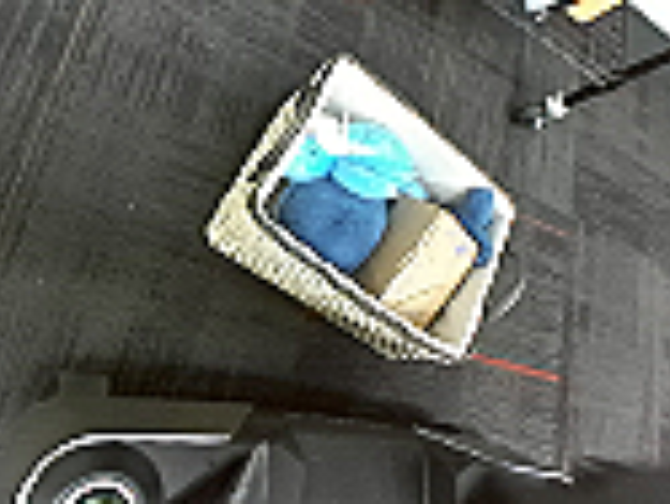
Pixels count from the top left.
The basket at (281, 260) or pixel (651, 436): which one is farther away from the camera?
It's pixel (651, 436).
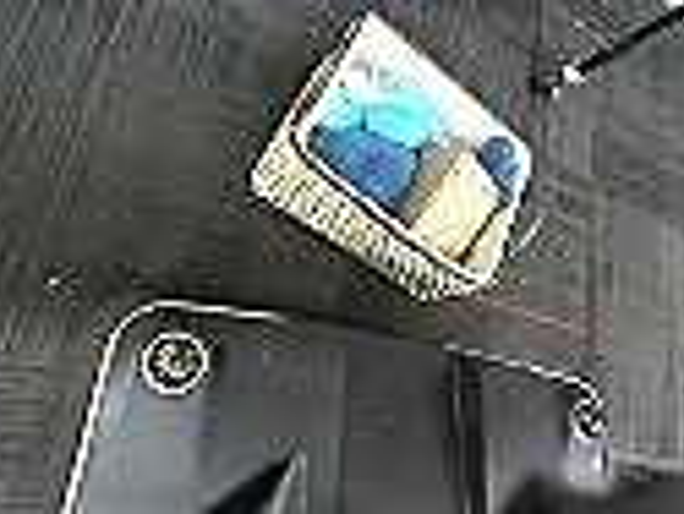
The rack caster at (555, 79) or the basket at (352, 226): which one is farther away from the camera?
It's the rack caster.
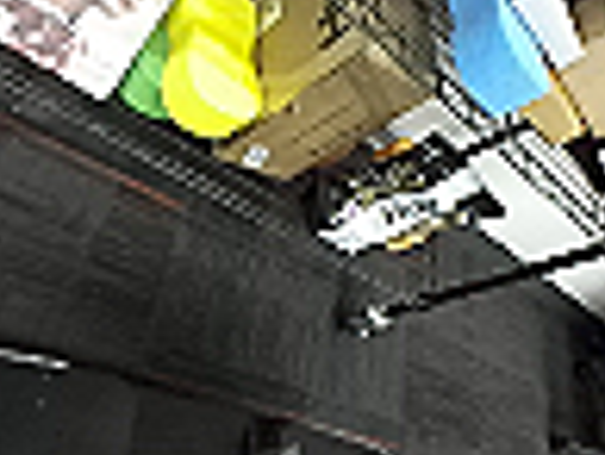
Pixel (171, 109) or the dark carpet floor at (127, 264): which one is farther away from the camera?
It's the dark carpet floor at (127, 264).
